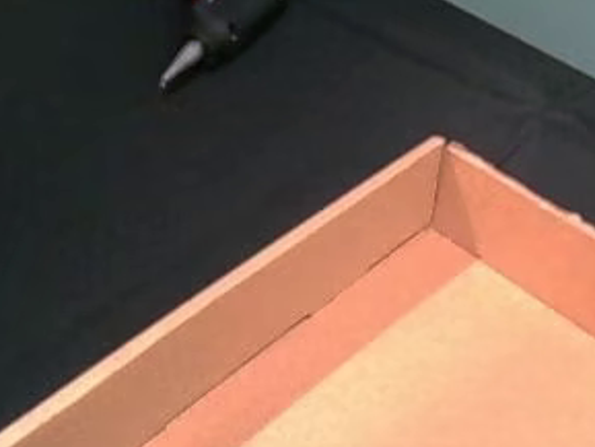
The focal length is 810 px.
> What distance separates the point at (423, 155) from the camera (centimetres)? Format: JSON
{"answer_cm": 28.1}
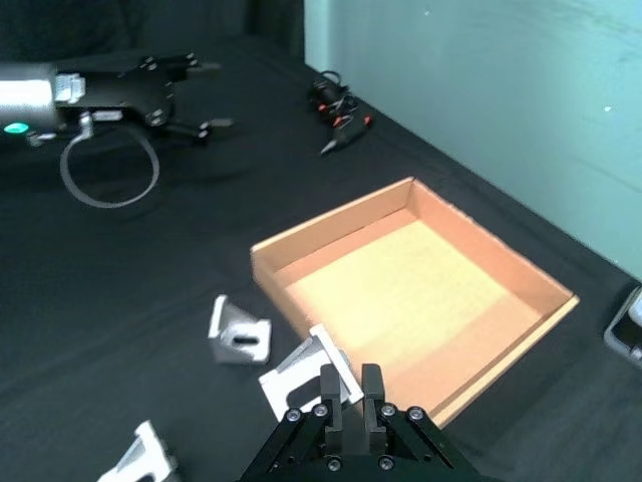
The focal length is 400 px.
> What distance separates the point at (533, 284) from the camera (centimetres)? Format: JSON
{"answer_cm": 36.0}
